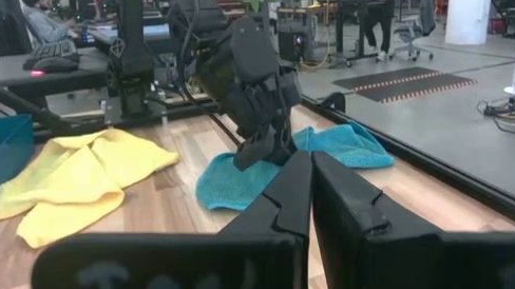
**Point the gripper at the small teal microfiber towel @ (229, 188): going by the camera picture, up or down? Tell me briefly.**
Looks like down.

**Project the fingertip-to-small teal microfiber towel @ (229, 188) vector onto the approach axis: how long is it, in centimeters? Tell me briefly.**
Roughly 29.9 centimetres ahead of the tips.

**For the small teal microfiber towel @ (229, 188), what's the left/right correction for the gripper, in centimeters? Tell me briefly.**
About 7.5 centimetres to the left.

